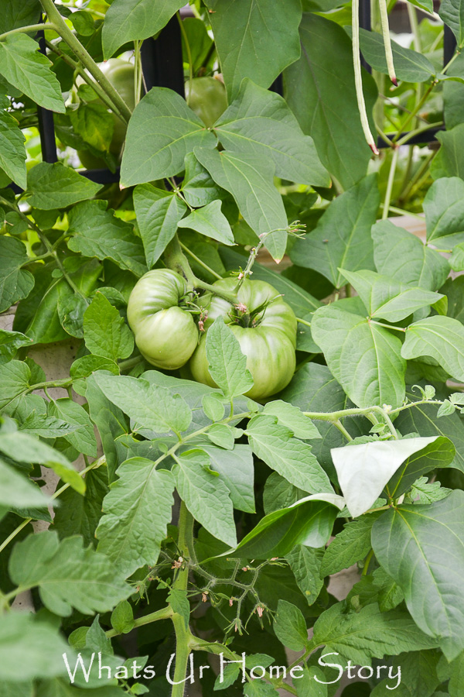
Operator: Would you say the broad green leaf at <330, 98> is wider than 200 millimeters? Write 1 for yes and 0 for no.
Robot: 0
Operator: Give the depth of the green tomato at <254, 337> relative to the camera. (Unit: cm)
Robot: Around 57.1 centimeters.
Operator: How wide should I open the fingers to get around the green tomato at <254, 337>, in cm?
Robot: Around 9.1 centimeters.
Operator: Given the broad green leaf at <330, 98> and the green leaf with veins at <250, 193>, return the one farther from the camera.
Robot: The broad green leaf.
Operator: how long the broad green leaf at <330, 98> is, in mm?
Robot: Around 158 millimeters.
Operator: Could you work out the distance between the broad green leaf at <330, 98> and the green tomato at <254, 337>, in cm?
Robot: Around 25.0 centimeters.
